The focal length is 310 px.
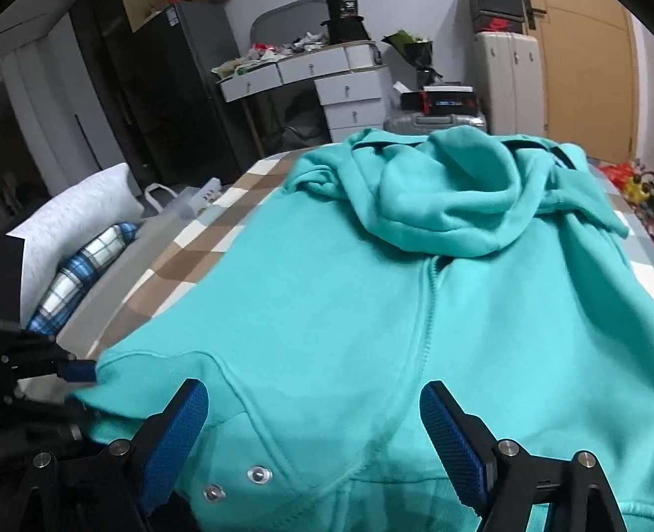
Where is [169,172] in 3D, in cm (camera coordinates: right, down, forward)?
(-126.5, -79.8, 219.0)

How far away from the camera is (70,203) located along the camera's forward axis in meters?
0.29

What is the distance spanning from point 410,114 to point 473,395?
1301mm

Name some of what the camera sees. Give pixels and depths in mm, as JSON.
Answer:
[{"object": "teal hoodie", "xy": [406, 303], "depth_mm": 212}]

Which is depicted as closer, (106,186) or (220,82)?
(106,186)

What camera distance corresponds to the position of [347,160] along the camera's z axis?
0.36 meters

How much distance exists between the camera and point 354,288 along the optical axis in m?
0.24

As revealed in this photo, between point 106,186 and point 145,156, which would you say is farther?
point 145,156

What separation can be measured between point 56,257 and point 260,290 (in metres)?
0.28

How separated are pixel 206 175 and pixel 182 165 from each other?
0.24 meters

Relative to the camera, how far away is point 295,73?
1.38 metres

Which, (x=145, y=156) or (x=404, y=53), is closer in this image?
(x=404, y=53)

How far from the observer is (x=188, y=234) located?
0.44 m

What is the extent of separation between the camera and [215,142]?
181.9 centimetres

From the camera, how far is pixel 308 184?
38.6 cm

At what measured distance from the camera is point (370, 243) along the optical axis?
285 millimetres

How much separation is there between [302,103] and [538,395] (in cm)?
205.8

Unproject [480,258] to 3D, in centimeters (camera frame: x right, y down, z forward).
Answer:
(13.0, -0.9, 23.8)
